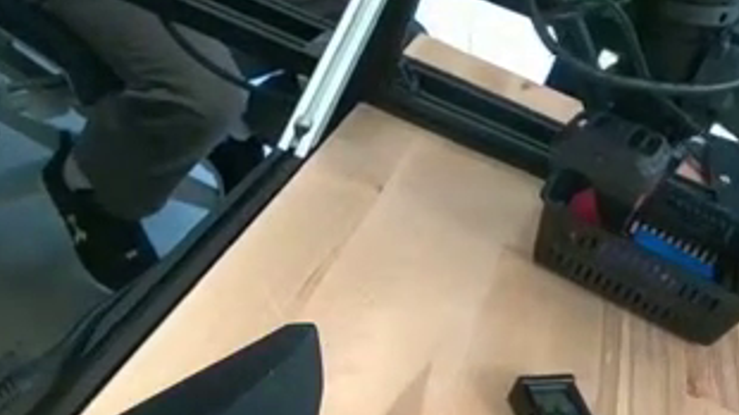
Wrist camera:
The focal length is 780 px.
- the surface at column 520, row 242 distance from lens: 51.7 cm
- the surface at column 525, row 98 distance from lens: 69.2 cm
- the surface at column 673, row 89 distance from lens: 38.6 cm
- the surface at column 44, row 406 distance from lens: 32.7 cm
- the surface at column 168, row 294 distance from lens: 39.7 cm
